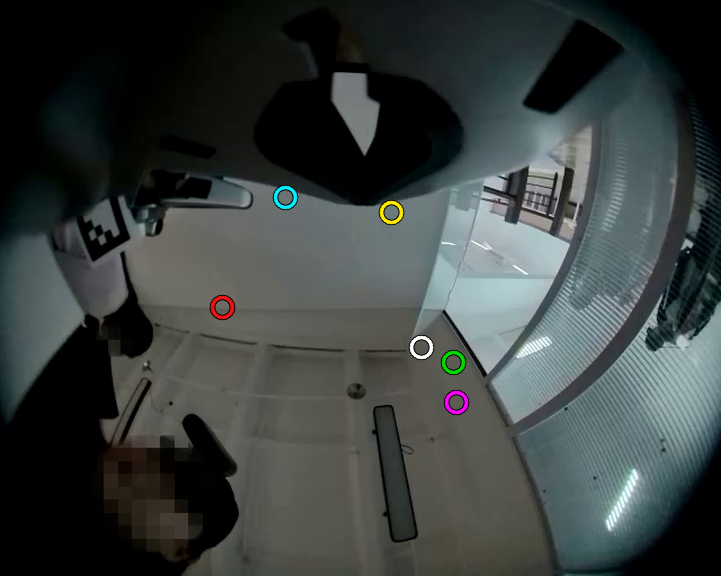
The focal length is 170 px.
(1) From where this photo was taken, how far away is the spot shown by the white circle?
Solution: 228 centimeters.
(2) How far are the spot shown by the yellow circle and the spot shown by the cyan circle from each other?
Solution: 98 centimeters.
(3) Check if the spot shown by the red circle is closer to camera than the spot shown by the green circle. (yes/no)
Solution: No.
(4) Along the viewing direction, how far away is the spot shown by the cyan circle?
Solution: 135 centimeters.
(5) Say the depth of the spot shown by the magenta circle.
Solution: 139 centimeters.
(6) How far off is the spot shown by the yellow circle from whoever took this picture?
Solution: 148 centimeters.
